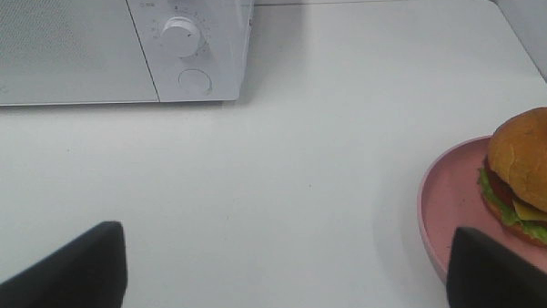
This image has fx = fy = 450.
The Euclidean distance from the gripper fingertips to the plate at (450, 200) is 343 millimeters.
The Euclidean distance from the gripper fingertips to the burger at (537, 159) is 299 millimeters.
